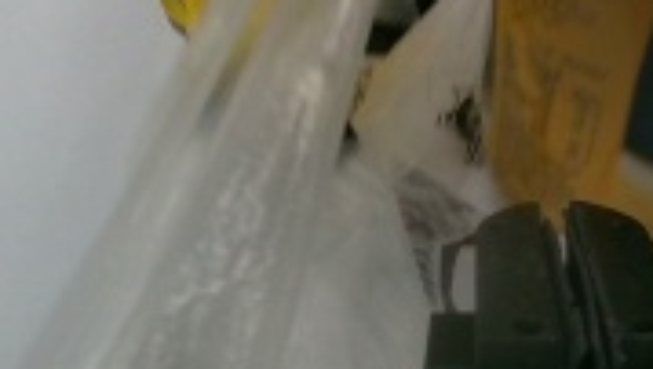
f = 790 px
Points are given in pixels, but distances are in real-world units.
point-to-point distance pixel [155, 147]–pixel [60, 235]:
3 cm.
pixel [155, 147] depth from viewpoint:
19 cm.
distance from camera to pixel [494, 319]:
8 cm.
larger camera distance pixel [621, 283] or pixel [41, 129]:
Pixel [41, 129].
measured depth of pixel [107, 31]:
21 cm.
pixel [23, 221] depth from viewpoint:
19 cm.
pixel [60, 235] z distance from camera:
19 cm.
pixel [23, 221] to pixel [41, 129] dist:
2 cm.
